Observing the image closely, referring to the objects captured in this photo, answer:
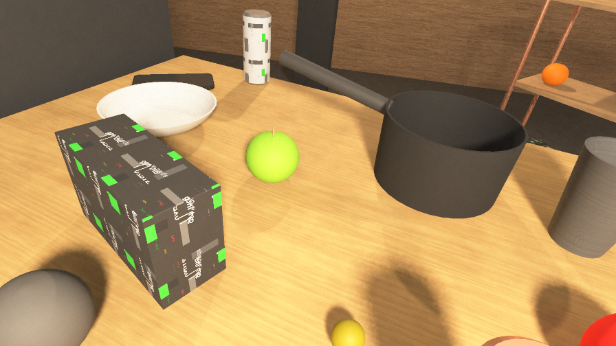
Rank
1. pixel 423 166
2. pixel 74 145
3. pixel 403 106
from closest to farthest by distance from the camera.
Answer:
pixel 74 145
pixel 423 166
pixel 403 106

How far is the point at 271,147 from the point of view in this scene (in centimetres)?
42.6

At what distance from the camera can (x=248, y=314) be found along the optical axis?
309 millimetres

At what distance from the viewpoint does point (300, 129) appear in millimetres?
591

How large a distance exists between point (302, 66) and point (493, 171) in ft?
0.92

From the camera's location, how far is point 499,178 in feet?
1.35

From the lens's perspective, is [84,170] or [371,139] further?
[371,139]

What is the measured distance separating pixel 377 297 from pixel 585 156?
10.11 inches

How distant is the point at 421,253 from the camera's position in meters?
0.38

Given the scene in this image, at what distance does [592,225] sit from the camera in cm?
37.5

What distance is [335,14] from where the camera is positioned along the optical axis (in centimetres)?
234.6

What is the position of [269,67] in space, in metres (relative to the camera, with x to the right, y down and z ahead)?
(-0.078, -0.211, 0.724)

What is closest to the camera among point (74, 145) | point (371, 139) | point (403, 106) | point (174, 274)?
point (174, 274)

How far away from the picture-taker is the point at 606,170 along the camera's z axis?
34.5 centimetres

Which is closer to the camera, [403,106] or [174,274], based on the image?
[174,274]

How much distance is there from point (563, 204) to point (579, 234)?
3.4cm

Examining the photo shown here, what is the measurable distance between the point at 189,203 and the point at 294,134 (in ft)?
1.06

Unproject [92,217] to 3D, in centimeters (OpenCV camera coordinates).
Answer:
(-21.7, 4.5, 36.4)

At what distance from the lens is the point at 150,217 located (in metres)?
0.25

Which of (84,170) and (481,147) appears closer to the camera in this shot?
(84,170)

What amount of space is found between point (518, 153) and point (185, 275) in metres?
0.37

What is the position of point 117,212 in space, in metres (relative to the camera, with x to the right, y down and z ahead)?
(-0.151, 0.031, 0.286)

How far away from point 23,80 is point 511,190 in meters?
0.77
